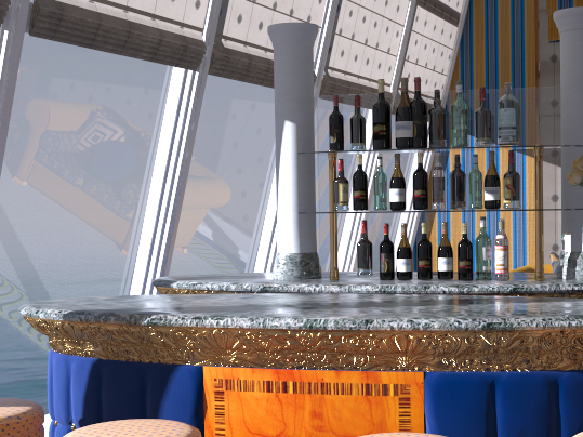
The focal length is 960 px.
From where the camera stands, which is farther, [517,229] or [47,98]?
[47,98]

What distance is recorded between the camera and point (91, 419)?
10.6 feet

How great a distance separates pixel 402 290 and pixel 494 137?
0.79 m

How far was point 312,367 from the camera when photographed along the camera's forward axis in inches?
115

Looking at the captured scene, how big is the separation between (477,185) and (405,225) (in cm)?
35

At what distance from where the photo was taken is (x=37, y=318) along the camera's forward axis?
3.30 metres

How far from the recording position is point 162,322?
9.85ft

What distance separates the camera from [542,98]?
13.2 feet

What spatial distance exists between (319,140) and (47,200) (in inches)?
885

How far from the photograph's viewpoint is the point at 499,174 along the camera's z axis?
4.07 metres

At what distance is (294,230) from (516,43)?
5.63m

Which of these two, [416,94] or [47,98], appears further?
[47,98]

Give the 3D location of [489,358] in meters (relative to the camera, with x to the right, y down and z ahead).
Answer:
(0.58, 0.41, 2.79)

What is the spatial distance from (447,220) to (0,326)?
22.9m

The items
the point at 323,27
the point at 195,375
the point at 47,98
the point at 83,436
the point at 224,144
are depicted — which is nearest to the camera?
the point at 83,436

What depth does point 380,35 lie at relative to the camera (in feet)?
25.2

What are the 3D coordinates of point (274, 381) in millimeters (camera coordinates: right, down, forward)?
(-52, 501, 2951)

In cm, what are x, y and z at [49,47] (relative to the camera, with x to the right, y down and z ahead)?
(-641, -454, 2593)

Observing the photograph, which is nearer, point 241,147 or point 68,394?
point 68,394

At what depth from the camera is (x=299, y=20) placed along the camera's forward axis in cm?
640

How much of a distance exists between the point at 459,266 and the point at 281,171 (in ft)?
2.94

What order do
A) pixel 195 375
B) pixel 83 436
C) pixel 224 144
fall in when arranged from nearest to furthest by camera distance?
pixel 83 436 < pixel 195 375 < pixel 224 144

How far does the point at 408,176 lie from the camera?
13.7ft
